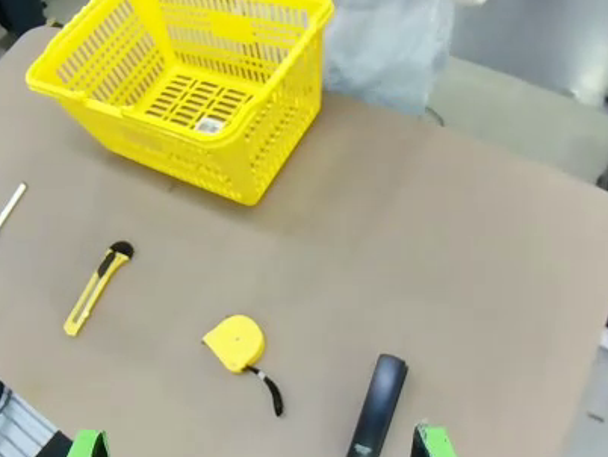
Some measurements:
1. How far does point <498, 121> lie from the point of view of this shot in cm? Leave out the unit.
193.9
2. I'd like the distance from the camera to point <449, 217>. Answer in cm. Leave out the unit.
67.0
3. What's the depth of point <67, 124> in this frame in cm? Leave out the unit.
86.5
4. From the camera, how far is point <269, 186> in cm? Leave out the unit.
73.1
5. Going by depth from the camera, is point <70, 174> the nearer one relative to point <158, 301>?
No.
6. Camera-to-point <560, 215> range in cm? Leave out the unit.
64.9
